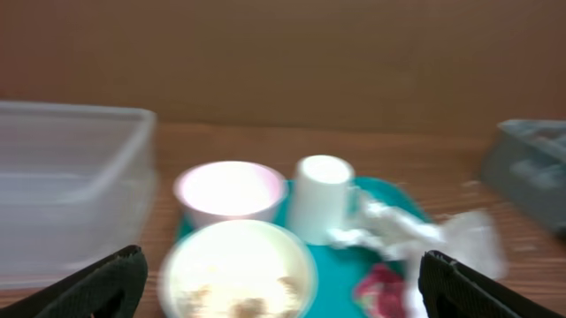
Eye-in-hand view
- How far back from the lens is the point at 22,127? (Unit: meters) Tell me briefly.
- Approximately 0.353 metres.
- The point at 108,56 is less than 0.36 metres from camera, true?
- no
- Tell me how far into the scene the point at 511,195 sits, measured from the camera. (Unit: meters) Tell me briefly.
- 0.446 metres.
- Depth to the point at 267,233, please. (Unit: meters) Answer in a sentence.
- I'd say 0.284 metres.
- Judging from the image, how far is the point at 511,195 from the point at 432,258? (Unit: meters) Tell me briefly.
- Best guess: 0.474 metres.
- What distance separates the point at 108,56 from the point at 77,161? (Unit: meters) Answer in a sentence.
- My estimate is 0.227 metres.
